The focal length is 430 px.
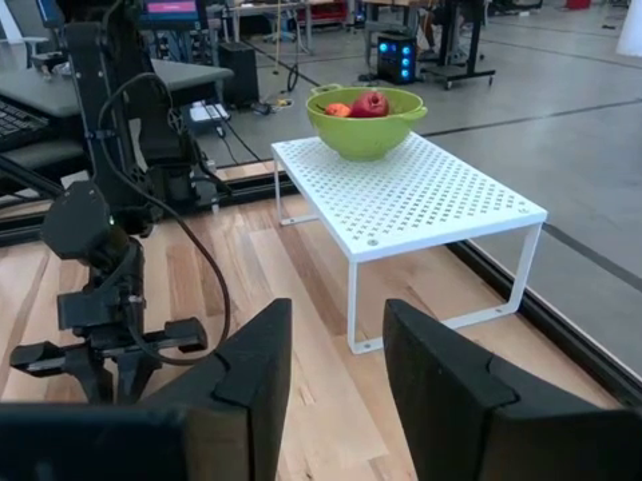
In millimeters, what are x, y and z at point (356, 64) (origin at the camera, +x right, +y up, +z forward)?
(405, 2054, 5074)

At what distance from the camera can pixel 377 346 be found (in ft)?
1.59

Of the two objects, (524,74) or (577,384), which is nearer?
(577,384)

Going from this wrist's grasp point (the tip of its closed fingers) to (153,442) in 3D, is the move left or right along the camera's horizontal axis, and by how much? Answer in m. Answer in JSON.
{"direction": "left", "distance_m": 0.019}

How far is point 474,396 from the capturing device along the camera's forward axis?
63 mm

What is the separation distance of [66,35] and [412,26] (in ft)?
16.60

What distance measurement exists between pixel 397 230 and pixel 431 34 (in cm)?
521.8

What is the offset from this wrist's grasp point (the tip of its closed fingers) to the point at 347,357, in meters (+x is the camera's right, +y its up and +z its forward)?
(0.023, -0.109, 0.364)

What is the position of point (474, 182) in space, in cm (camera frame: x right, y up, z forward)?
(18.2, 6.9, 52.5)

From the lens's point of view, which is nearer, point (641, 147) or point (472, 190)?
point (472, 190)

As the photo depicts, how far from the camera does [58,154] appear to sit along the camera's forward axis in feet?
2.83

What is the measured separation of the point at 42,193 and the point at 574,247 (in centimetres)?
241.2

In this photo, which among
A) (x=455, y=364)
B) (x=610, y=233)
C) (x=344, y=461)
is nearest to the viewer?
(x=455, y=364)

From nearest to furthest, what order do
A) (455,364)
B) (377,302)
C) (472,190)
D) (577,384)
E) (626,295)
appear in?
1. (455,364)
2. (577,384)
3. (472,190)
4. (377,302)
5. (626,295)

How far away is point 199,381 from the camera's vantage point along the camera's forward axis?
6.3cm

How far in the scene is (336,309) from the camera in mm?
540

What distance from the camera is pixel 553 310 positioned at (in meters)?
0.51

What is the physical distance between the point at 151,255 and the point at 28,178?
0.729 feet

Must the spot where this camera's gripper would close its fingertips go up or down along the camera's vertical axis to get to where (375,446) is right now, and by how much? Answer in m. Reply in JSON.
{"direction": "down", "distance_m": 0.164}

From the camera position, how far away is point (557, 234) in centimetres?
242.0

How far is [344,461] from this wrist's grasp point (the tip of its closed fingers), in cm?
31.6

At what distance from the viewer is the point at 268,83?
4626mm

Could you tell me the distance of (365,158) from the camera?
573 mm

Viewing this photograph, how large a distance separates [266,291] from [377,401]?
0.21 m

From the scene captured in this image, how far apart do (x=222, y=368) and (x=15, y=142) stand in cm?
103.6

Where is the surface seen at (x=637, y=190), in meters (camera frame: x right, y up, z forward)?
(2.012, 0.320, 2.839)

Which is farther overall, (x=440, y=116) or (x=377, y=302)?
(x=440, y=116)
